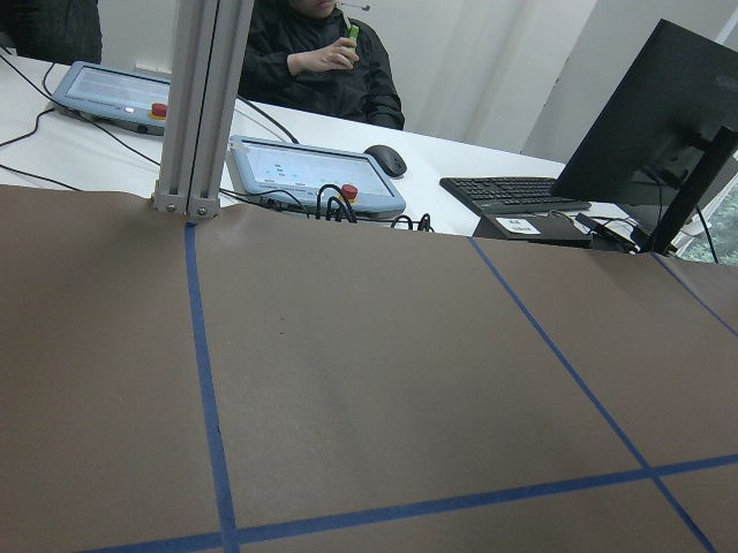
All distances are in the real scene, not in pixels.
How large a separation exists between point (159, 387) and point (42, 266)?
6.72 inches

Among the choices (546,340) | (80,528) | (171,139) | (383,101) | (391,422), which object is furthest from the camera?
(383,101)

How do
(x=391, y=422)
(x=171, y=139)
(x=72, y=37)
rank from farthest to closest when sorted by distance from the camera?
(x=72, y=37) > (x=171, y=139) > (x=391, y=422)

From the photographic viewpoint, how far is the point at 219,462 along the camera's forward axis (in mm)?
375

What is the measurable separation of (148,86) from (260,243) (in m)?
0.65

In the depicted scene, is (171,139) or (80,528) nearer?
(80,528)

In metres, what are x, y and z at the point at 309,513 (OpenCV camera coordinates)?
(-0.041, 0.161, 0.366)

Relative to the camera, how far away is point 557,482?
1.510ft

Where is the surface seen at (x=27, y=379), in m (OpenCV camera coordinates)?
(-0.243, 0.072, 0.379)

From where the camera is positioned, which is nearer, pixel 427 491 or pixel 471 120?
pixel 427 491

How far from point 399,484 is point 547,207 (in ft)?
3.26

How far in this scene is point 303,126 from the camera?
4.061 feet

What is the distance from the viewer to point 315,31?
5.455 ft

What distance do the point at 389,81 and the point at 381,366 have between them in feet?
4.83

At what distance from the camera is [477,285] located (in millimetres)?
688

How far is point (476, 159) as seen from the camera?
1445mm

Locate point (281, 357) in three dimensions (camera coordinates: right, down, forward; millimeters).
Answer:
(-77, 70, 475)

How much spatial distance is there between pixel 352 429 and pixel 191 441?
12.5 centimetres

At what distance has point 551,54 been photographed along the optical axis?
7.108ft

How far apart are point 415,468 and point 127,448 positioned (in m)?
0.21

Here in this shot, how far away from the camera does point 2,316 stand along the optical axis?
41.6cm

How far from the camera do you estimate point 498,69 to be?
2.40m

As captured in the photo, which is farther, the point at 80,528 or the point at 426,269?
the point at 426,269
